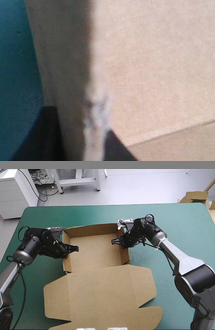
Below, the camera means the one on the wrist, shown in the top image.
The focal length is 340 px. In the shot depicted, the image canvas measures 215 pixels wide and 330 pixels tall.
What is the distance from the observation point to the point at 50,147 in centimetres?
9.0

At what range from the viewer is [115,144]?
92mm

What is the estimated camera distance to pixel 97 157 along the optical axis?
0.086m

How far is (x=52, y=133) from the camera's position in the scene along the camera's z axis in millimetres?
97

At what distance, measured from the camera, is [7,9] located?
217 mm

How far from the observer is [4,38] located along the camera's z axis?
220 millimetres

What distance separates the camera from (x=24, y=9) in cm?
21.9
